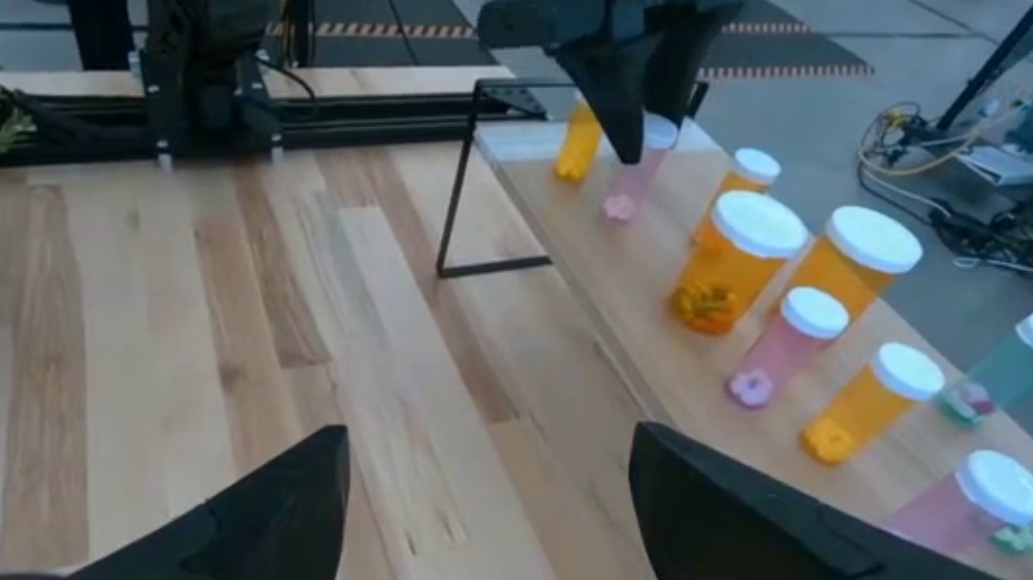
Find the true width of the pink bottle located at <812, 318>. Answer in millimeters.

Somewhere near 24 mm.

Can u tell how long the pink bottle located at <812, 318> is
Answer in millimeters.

About 66 mm.

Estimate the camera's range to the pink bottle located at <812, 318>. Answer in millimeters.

272 mm from the camera.

